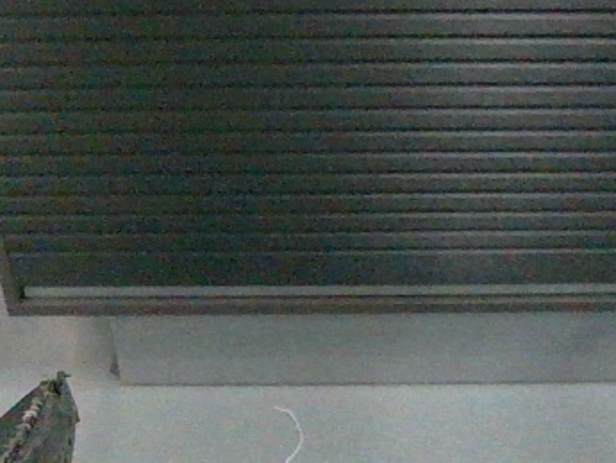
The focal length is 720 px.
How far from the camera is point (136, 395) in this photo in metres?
0.992

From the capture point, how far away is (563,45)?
648 millimetres

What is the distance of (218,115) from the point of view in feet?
2.220

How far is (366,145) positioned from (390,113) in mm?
38

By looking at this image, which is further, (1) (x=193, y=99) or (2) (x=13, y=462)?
(1) (x=193, y=99)

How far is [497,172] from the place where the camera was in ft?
2.303

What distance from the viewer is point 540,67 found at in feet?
2.146

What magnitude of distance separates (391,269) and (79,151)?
0.339 m

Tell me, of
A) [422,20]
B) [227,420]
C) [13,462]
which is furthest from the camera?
[227,420]

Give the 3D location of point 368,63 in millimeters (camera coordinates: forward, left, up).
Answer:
(652, -54, 151)

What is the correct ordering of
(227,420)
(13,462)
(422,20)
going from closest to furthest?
1. (13,462)
2. (422,20)
3. (227,420)

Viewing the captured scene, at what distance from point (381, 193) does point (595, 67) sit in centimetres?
22.8

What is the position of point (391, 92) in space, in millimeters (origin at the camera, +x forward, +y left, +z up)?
(659, -76, 127)

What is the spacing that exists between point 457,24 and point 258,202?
254mm

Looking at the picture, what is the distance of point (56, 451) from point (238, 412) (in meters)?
0.898

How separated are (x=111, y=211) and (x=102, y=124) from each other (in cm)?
9.7

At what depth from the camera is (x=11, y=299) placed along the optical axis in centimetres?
81.1

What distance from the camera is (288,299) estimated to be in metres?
0.782

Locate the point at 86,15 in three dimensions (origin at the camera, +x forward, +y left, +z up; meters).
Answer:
(0.637, 0.196, 0.191)

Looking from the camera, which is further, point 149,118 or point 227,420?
point 227,420

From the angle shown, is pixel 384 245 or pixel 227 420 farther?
pixel 227 420

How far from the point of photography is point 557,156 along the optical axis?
69.4 centimetres

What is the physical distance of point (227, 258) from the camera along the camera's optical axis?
76.9 centimetres
